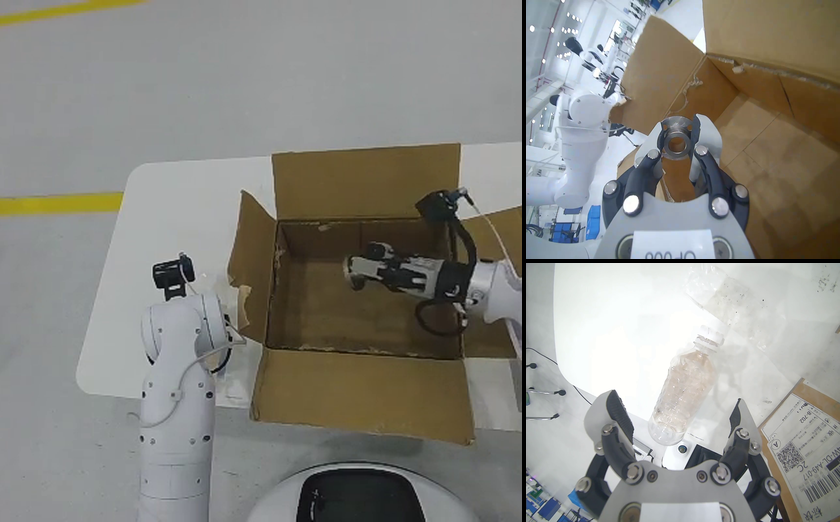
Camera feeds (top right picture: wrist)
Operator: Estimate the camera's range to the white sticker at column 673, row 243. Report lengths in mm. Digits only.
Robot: 45
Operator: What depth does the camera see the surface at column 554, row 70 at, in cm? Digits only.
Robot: 426.3
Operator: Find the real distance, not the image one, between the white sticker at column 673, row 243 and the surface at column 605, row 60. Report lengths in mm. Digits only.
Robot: 2176
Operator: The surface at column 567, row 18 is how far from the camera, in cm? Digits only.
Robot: 379.5
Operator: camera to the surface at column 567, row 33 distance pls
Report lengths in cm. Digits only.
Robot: 399.1
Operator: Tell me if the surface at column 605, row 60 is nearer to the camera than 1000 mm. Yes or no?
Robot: no
